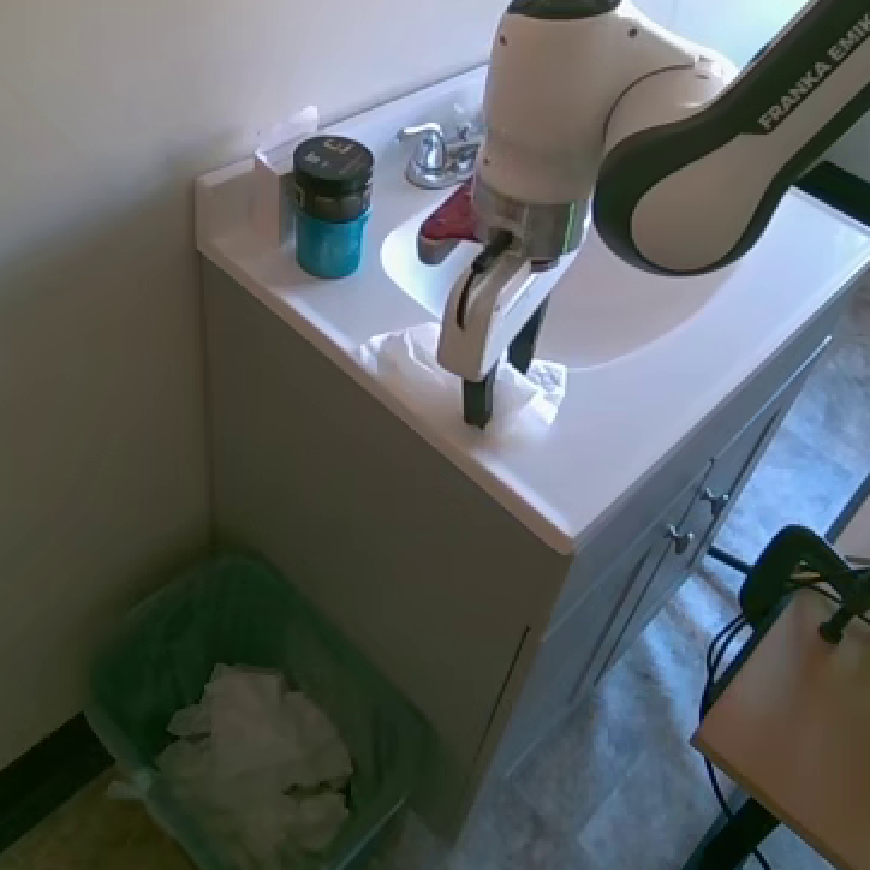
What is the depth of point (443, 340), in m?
0.661
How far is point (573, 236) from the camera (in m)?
0.663
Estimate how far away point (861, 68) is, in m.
0.485
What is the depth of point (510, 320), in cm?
68.7
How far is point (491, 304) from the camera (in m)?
0.636
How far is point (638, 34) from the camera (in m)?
0.582
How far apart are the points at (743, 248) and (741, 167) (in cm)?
5.3
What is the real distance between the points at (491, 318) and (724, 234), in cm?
17.3
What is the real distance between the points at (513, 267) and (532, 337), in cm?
15.9
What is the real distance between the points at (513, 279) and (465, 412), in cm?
15.4
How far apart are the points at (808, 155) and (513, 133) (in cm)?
18.4
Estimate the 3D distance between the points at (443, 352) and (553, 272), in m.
0.136
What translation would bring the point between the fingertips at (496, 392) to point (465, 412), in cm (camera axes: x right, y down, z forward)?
-2.8, 1.2, -4.0
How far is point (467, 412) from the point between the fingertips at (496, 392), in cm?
5.1
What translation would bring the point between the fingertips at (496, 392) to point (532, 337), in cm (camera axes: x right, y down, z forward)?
3.1, -4.7, 0.1
